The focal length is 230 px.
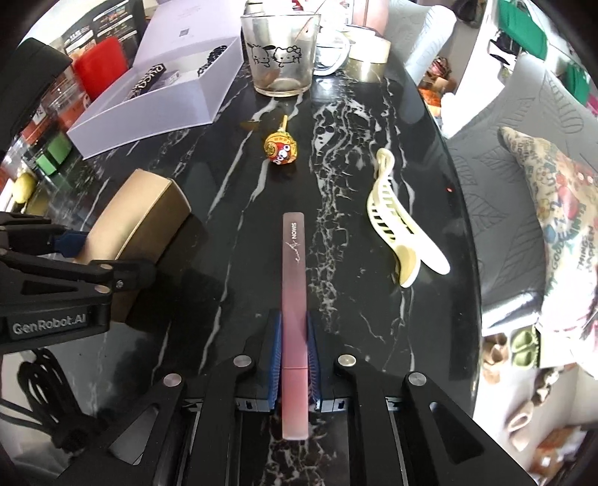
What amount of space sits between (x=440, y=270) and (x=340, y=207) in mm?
83

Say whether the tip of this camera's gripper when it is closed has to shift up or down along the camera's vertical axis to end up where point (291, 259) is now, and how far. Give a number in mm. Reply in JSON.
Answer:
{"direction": "up", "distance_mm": 34}

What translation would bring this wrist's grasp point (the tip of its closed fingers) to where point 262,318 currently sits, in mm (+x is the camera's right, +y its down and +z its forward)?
(-19, 1, 1)

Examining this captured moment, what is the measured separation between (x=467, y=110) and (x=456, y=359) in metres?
2.026

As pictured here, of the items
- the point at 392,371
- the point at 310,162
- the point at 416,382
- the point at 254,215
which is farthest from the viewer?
the point at 310,162

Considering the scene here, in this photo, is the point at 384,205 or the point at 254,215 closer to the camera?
the point at 384,205

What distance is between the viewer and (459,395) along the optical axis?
0.343ft

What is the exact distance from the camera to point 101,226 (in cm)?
11.5

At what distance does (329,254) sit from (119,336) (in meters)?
0.161

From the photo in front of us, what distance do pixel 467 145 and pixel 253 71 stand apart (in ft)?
1.324

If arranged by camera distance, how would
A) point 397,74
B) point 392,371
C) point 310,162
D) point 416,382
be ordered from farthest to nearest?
1. point 397,74
2. point 310,162
3. point 392,371
4. point 416,382

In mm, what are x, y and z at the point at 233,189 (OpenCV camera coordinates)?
(-47, -51, 169)

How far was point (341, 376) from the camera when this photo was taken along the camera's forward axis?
7.2 cm

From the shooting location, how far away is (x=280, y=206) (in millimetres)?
162

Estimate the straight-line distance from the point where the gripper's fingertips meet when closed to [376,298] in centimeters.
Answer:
5.1

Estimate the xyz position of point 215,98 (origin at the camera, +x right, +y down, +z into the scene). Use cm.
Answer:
(-9.0, -18.1, 20.9)

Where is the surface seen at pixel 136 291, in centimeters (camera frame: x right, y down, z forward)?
(-11.0, 2.5, 13.3)

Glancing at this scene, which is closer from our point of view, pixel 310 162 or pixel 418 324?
pixel 418 324

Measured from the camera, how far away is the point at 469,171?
0.306m

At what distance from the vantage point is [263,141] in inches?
7.59

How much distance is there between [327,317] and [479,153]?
0.421 m

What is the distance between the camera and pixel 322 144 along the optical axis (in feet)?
0.627

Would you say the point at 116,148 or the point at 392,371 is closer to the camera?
the point at 392,371

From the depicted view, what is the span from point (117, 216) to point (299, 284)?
0.417ft

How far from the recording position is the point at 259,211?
16.1cm

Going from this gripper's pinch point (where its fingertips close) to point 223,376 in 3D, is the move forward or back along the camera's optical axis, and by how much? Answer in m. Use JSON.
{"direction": "back", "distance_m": 0.062}

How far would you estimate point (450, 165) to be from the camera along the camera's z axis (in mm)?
188
